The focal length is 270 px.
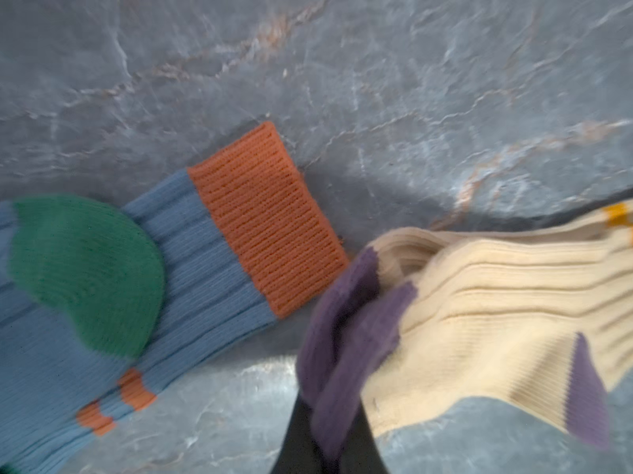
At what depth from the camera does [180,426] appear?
0.12 metres

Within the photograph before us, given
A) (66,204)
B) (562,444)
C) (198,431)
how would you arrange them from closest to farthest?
(66,204) < (198,431) < (562,444)

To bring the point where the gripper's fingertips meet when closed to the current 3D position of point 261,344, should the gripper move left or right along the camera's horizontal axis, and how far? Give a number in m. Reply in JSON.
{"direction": "left", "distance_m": 0.027}

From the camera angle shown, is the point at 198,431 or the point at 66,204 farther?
the point at 198,431

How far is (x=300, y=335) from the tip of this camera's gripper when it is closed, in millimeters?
32

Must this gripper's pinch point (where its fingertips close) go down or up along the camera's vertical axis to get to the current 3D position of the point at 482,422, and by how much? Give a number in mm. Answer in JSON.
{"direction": "down", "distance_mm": 44}

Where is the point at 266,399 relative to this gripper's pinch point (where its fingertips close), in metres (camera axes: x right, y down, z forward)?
(-0.025, 0.023, 0.032)

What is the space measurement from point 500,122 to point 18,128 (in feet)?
0.69

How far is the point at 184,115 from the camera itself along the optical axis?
0.11m

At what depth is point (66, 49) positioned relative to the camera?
0.11 meters

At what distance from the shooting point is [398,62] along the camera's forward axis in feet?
0.40

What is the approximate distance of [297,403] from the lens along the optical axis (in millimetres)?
77

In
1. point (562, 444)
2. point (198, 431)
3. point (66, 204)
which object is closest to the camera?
point (66, 204)

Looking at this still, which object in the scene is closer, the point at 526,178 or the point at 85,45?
the point at 85,45

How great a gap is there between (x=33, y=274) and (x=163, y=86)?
83 mm

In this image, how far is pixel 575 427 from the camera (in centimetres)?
14.7

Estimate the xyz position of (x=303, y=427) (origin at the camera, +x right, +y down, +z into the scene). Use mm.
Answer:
(-3, 45, 68)

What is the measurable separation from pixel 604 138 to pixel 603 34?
4.8 centimetres

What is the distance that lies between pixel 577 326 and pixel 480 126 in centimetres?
11.1

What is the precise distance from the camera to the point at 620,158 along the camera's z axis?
0.14 meters

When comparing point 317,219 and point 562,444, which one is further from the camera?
point 562,444

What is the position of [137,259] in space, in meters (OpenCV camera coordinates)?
(-0.072, 0.008, 0.108)

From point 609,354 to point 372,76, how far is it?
0.19 meters

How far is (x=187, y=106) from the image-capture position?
113mm

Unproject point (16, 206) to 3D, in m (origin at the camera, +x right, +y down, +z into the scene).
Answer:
(-0.111, -0.010, 0.099)

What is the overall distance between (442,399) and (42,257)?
179 mm

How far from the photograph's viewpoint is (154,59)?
0.363ft
